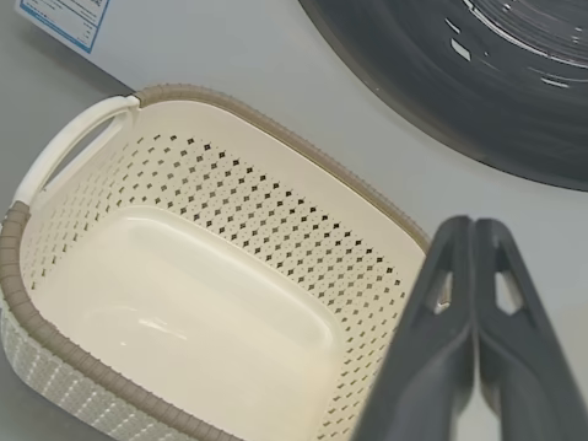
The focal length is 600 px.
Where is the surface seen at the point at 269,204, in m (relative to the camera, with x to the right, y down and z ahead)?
(-0.018, -0.014, 0.522)

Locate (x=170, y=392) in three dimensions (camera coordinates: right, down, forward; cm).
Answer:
(-8.3, 12.1, 47.1)

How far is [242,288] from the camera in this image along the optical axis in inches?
21.12

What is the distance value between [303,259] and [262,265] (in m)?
0.04

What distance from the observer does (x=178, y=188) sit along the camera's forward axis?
0.53 m

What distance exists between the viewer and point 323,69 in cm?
48.7

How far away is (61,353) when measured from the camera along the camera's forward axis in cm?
34.4

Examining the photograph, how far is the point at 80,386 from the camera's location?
37.2 cm

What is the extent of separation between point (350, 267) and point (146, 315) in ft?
0.52

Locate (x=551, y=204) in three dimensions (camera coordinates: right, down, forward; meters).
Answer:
(0.216, -0.011, 0.479)

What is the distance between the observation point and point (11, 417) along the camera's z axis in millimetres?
430

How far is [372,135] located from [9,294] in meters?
0.29

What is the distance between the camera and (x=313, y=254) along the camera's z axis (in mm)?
533

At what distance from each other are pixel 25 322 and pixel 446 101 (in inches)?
11.31

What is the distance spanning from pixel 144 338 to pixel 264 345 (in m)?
0.09

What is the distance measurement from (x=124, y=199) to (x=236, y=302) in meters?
0.12

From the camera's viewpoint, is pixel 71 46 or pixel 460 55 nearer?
pixel 460 55

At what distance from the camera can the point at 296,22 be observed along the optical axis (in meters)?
0.47

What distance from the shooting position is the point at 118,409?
1.234 feet
